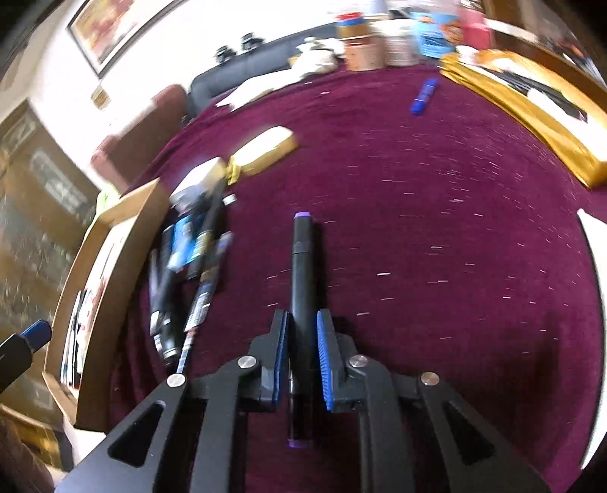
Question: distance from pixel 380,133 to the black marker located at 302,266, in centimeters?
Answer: ~17.3 cm

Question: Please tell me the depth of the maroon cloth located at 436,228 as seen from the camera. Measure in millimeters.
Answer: ~135 mm

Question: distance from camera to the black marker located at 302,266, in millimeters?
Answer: ~140 mm

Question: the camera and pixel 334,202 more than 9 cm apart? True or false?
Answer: True

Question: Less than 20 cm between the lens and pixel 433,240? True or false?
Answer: True

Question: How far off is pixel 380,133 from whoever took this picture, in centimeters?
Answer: ~21.2 cm

